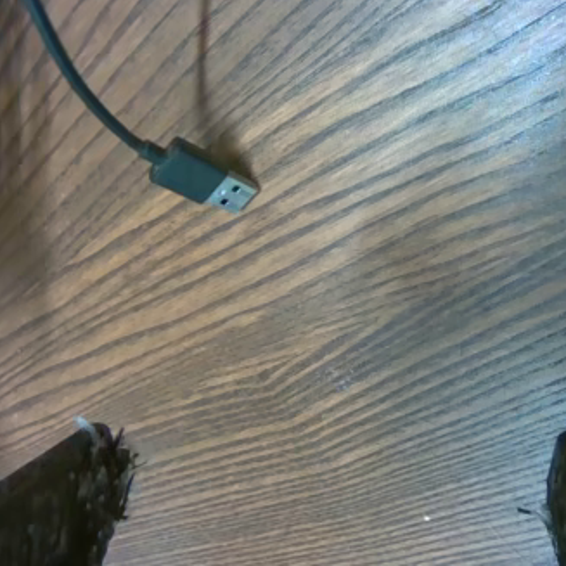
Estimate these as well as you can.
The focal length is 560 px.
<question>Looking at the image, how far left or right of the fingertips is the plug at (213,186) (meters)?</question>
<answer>left: 0.041</answer>
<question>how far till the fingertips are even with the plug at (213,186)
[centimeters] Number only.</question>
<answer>9.3</answer>
